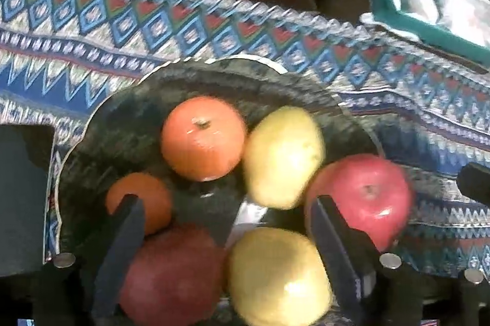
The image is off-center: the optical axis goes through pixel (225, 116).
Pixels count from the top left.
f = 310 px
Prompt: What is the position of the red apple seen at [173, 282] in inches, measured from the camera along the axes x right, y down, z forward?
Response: -1.2, 3.6, 6.1

